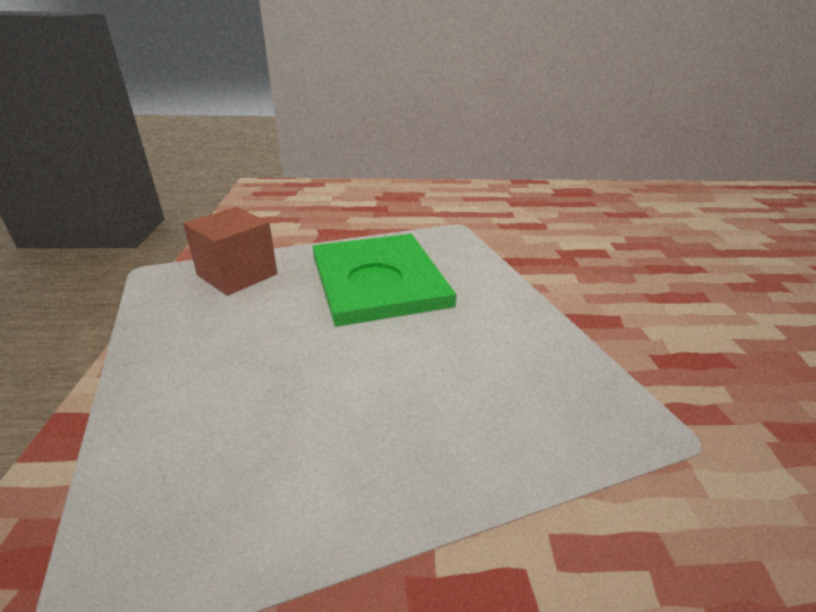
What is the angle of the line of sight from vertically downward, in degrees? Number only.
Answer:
56
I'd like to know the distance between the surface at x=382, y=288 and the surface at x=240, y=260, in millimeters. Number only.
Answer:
101
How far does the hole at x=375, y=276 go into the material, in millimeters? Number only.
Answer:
4
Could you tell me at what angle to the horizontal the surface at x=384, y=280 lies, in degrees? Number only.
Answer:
0
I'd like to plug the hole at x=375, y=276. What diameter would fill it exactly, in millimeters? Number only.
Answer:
39
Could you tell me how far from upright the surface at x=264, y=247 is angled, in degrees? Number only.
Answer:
0
